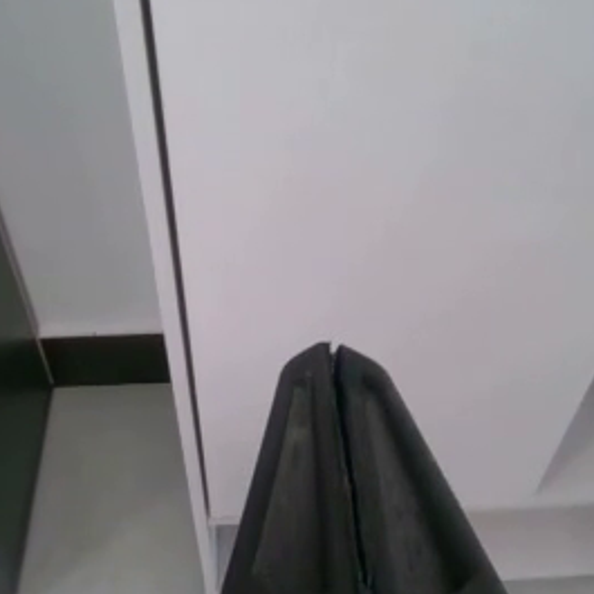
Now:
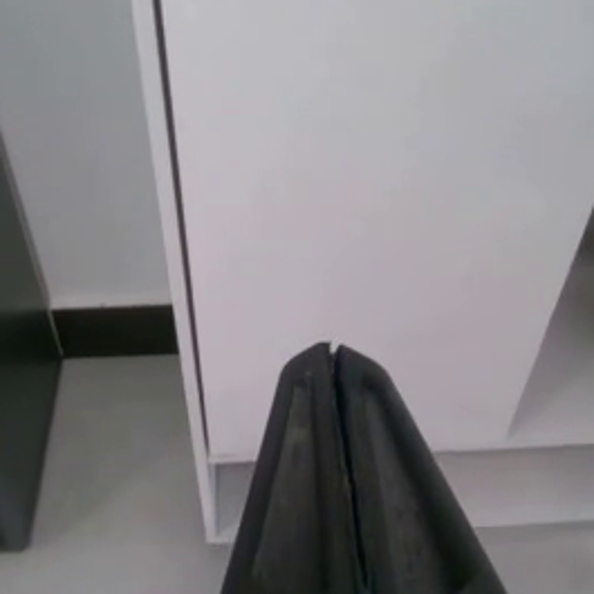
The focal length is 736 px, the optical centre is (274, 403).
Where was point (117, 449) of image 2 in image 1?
[110, 489]
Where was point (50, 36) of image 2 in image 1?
[36, 49]
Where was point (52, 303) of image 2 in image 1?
[41, 331]
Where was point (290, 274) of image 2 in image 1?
[307, 337]
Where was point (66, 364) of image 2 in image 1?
[56, 393]
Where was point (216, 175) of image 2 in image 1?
[226, 234]
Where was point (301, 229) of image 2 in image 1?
[322, 291]
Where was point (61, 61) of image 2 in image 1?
[49, 76]
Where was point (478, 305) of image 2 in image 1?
[516, 369]
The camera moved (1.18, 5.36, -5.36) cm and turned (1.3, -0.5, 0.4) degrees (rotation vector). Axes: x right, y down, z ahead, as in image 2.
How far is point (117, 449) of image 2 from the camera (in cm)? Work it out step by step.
In image 1: (110, 489)
Lens distortion: small
Without the rotation = (110, 489) rotated by (-1.3, 0.5, -0.4) degrees = (117, 507)
Parallax in y = 507 - 449 = 58 px
Pixels from centre = 507 - 403 = 104 px
Depth = (focal length * move down - pixels from centre * move ahead) / parallax = (736 * 5.36 - 104 * (-5.36)) / 58 = (3944.96 - (-557.44)) / 58 = 4502.4 / 58 = 77.6 cm
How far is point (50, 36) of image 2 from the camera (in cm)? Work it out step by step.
In image 1: (36, 49)
Lens distortion: small
Without the rotation = (36, 49) rotated by (-1.3, 0.5, -0.4) degrees = (43, 72)
Parallax in y = 72 - 36 = 36 px
Pixels from centre = 72 - 403 = -331 px
Depth = (focal length * move down - pixels from centre * move ahead) / parallax = (736 * 5.36 - (-331) * (-5.36)) / 36 = (3944.96 - 1774.16) / 36 = 2170.8 / 36 = 60.3 cm
